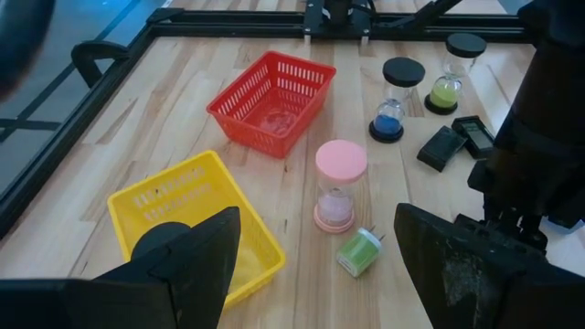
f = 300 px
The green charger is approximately 29 millimetres in width.
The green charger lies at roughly 275 millimetres from the camera.
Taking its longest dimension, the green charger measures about 42 millimetres.
